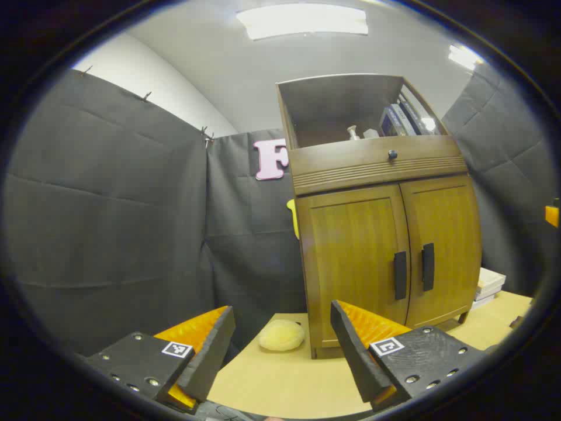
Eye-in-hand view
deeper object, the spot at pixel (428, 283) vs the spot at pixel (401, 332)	the spot at pixel (428, 283)
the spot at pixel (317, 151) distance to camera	44.1 cm
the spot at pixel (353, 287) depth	35.8 cm
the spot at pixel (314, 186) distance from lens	42.1 cm
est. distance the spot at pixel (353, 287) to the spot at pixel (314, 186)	27.4 cm
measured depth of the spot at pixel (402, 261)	32.4 cm
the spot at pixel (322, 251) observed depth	39.1 cm
